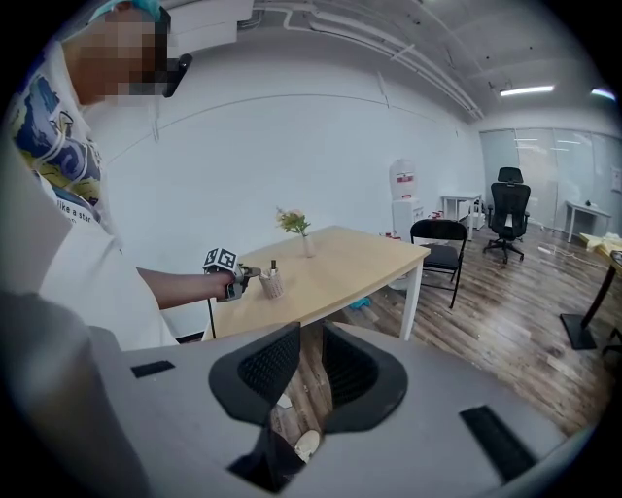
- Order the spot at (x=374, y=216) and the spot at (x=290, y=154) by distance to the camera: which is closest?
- the spot at (x=290, y=154)
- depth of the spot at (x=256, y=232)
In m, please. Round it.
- 1.3 m
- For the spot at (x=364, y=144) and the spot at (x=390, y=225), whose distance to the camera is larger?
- the spot at (x=390, y=225)
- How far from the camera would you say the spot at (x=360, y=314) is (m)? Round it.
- 1.3 m
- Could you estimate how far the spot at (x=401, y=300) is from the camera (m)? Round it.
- 1.3 m
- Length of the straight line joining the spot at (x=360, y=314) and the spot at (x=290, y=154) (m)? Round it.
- 1.6 m
